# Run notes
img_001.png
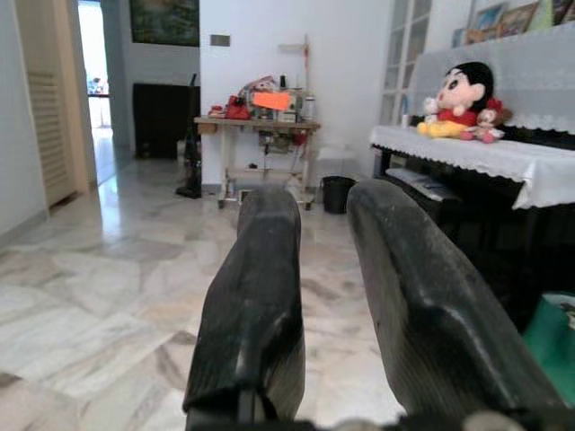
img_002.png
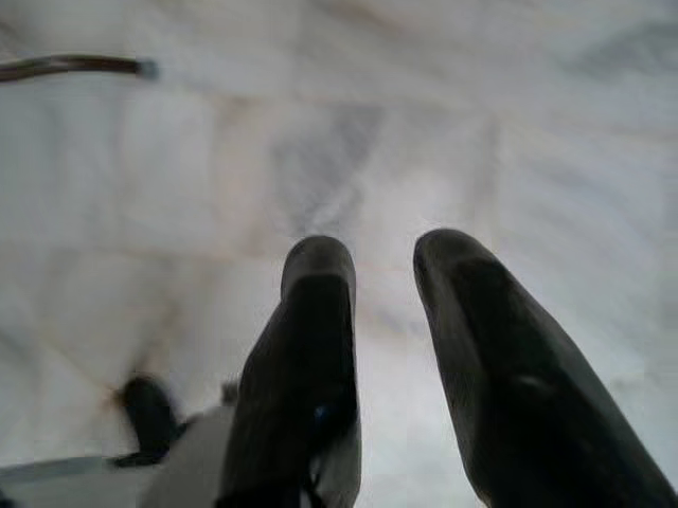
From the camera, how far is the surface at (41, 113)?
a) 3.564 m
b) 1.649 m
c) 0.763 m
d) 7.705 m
c) 0.763 m
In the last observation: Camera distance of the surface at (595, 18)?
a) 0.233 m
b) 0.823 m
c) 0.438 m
b) 0.823 m
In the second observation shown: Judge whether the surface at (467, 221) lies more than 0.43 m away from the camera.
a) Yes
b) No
a) Yes
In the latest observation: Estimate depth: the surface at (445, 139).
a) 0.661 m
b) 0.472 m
a) 0.661 m
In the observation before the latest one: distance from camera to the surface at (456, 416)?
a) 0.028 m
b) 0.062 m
b) 0.062 m
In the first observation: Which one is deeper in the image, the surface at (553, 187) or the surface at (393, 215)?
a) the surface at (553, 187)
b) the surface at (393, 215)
a) the surface at (553, 187)
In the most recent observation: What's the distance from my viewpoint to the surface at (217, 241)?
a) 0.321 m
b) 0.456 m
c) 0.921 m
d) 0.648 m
d) 0.648 m
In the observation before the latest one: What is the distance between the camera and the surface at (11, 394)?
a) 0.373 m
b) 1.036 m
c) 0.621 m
b) 1.036 m
